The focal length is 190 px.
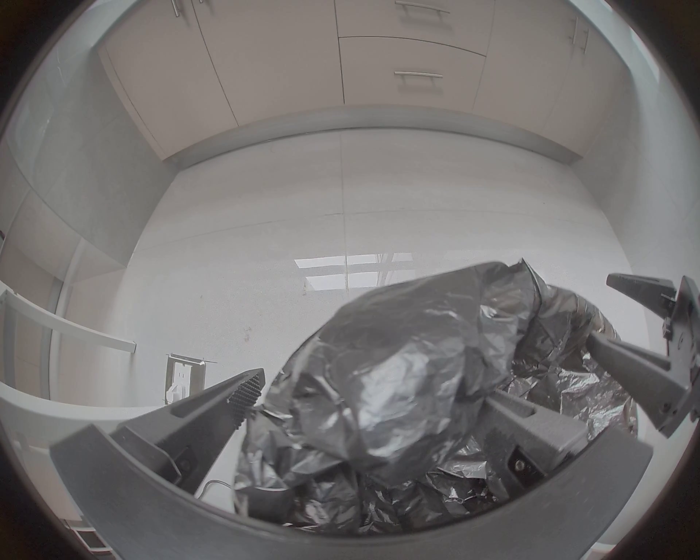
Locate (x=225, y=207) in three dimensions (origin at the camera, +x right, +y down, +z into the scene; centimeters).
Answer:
(-35.5, -20.9, 46.6)

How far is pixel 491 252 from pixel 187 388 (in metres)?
0.691

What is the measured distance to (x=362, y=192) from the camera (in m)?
0.443

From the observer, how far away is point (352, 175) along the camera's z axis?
0.475m

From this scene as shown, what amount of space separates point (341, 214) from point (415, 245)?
0.178m

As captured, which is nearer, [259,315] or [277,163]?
[259,315]

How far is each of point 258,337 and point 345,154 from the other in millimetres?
563

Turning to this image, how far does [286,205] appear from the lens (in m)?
0.443

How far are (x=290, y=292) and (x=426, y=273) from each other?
0.855ft

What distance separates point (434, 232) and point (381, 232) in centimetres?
11.6

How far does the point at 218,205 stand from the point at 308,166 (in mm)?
297

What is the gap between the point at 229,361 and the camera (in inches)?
11.60

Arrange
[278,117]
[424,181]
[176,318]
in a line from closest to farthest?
1. [176,318]
2. [424,181]
3. [278,117]

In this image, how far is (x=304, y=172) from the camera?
1.630 ft

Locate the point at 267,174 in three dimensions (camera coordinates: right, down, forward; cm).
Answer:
(-25.0, -32.6, 51.1)

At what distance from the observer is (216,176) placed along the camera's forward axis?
550mm

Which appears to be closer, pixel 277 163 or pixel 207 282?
pixel 207 282

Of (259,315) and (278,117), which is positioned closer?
(259,315)

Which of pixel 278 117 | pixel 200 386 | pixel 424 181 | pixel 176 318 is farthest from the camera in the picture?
pixel 278 117

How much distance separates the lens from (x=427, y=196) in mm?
427

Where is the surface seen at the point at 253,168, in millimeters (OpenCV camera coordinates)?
(-319, -377, 538)

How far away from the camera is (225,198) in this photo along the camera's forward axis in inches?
19.03

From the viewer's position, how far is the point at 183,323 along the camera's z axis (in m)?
0.328
